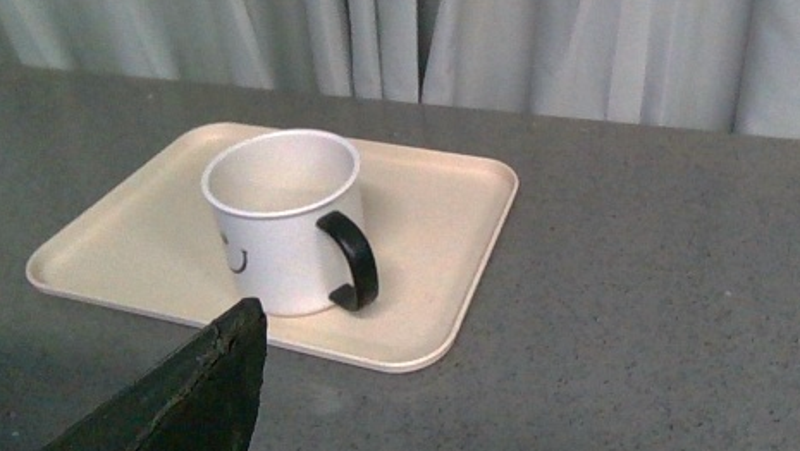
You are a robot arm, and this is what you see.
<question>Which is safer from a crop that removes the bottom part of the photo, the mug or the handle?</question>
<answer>the mug</answer>
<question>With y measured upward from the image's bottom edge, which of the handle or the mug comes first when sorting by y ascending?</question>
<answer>the handle</answer>
